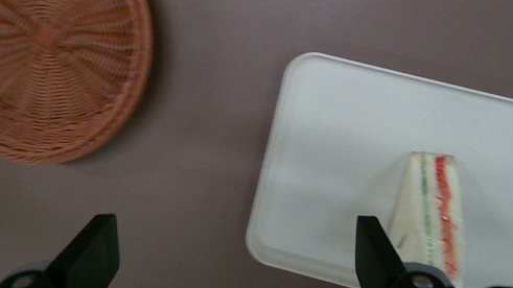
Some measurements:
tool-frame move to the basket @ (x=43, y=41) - Left 26.2 cm, up 5.8 cm and forward 34.2 cm.
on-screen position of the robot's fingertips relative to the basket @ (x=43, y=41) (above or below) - Below.
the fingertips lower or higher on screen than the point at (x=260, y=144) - Lower.
